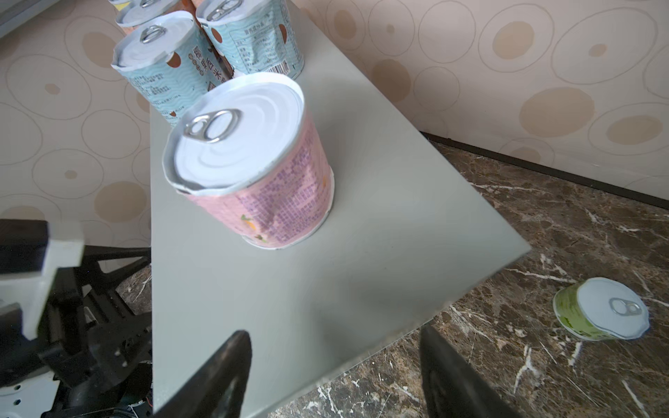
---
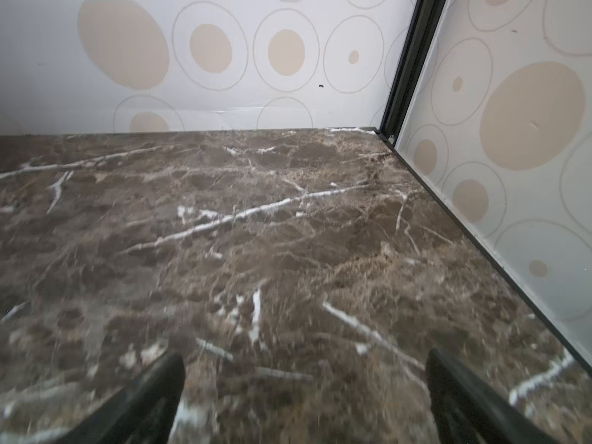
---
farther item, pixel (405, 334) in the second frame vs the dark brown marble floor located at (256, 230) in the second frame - the dark brown marble floor located at (256, 230) in the second frame
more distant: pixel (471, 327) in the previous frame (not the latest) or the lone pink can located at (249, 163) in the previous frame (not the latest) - pixel (471, 327) in the previous frame (not the latest)
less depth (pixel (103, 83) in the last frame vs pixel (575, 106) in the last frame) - pixel (575, 106) in the last frame
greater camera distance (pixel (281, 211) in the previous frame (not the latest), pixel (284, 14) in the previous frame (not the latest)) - pixel (284, 14) in the previous frame (not the latest)
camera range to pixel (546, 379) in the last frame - 6.8 inches
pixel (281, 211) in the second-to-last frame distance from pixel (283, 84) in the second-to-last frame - 2.4 inches
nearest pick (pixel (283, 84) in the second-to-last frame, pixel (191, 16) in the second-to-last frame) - pixel (283, 84) in the second-to-last frame
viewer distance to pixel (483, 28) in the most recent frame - 12.0 inches
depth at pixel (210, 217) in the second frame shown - 10.4 inches
